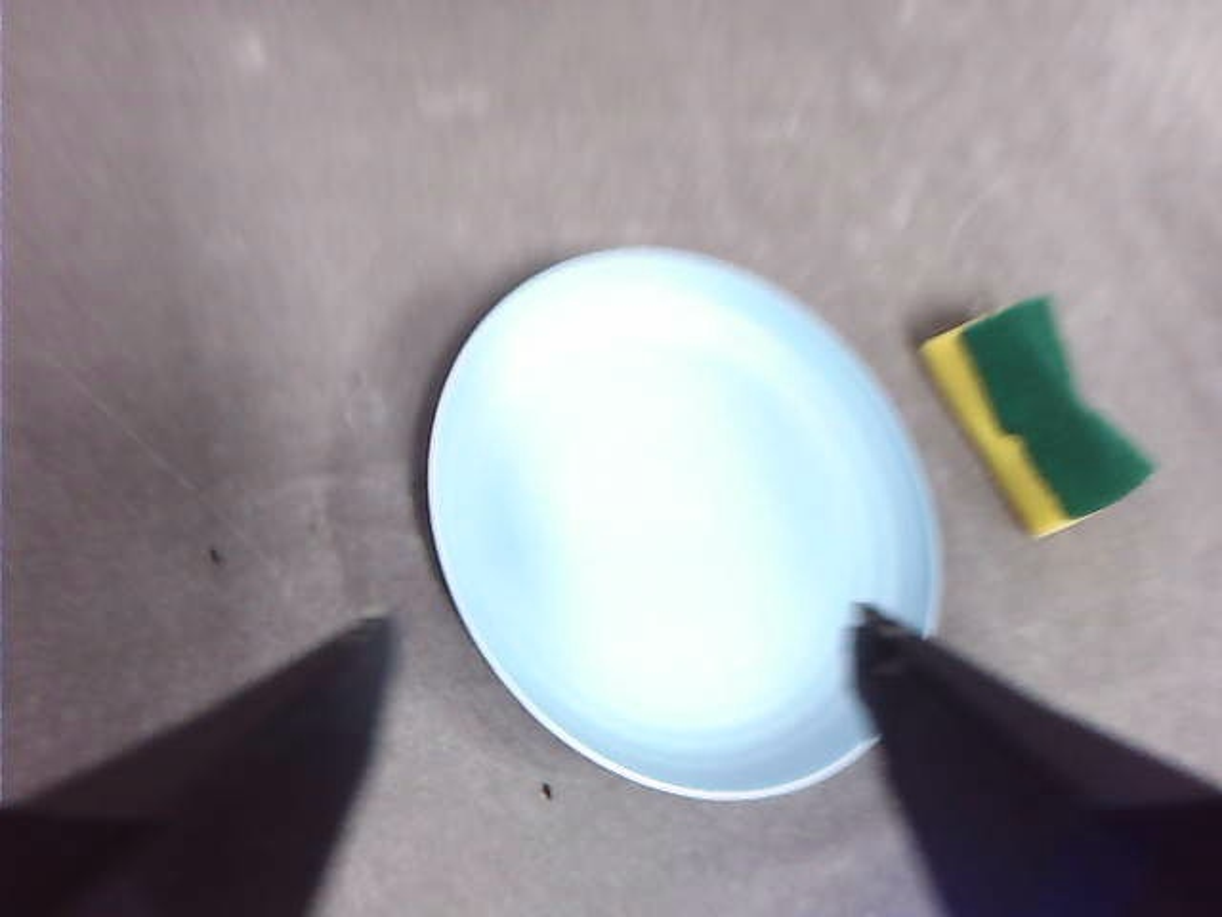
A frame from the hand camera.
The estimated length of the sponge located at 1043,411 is 10.2 cm.
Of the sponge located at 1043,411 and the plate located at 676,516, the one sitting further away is the sponge.
